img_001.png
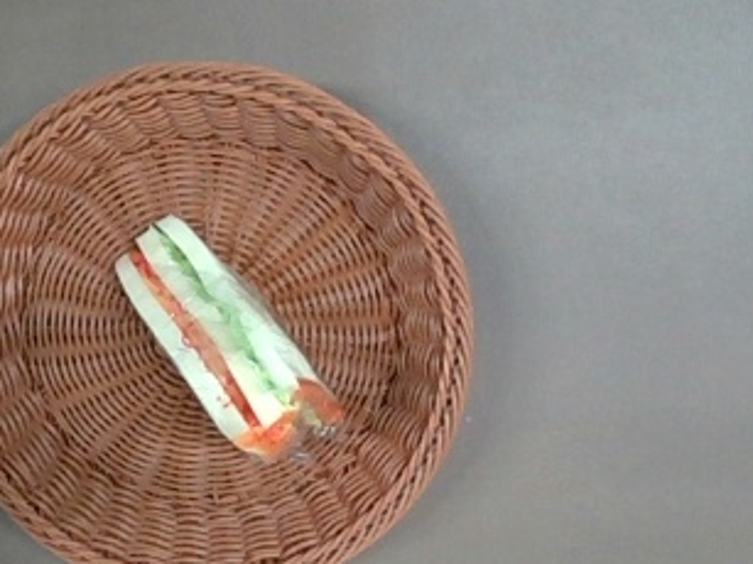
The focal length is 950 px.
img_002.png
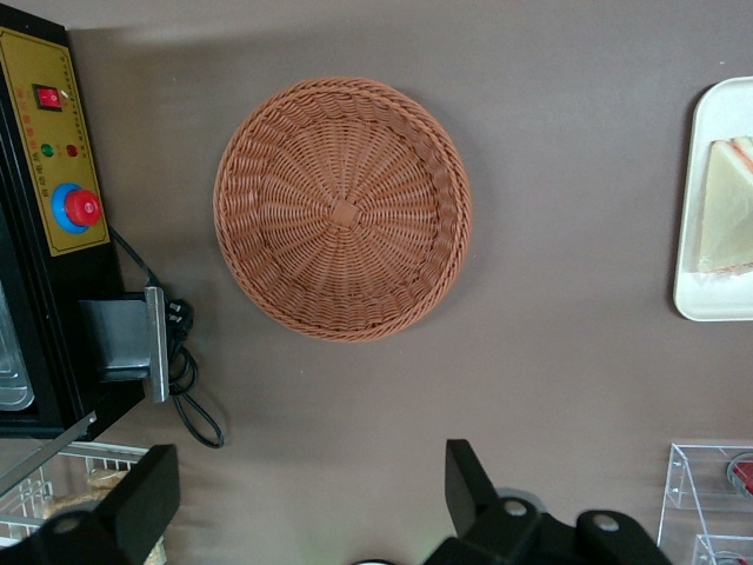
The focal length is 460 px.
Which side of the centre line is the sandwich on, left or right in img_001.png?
left

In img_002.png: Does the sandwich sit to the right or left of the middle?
right

